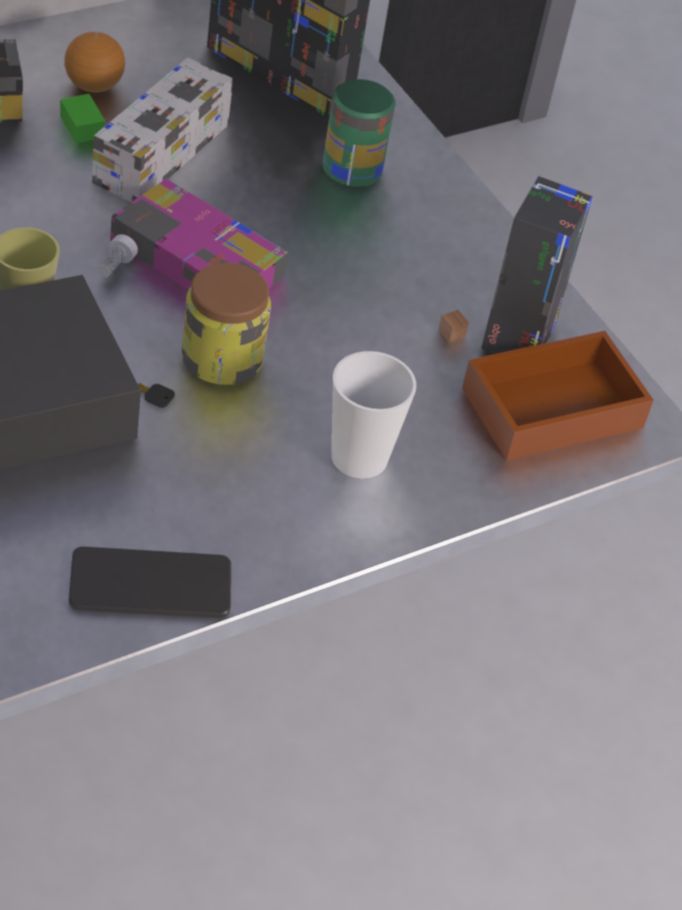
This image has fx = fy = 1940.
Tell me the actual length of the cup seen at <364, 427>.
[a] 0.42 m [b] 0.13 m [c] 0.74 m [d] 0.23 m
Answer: b
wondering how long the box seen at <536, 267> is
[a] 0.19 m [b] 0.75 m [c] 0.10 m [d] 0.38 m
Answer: a
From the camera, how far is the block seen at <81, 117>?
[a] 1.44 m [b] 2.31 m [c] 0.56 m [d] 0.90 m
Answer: b
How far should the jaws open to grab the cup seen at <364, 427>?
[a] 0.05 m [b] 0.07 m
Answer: b
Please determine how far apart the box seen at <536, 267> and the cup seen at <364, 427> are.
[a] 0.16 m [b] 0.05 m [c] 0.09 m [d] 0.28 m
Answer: d
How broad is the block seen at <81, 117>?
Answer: 0.04 m
